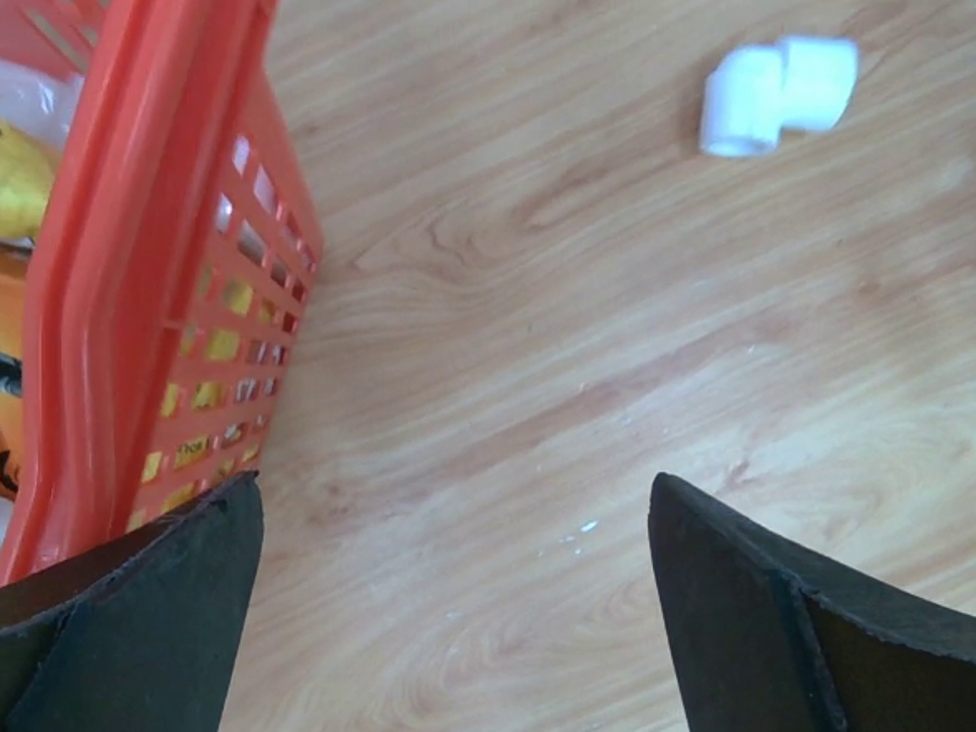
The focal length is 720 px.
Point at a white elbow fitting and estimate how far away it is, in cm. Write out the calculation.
Position in the image: (781, 85)
Edge pixels: (705, 96), (850, 96)
Apparent size = 850 - 705 = 145 px
True size ~ 6.0 cm
Depth = focal length * true size / apparent size = 720 * 6.0 / 145 = 29.8 cm
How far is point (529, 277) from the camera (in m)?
0.345
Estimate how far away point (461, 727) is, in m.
0.357
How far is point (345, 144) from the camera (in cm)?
34.4
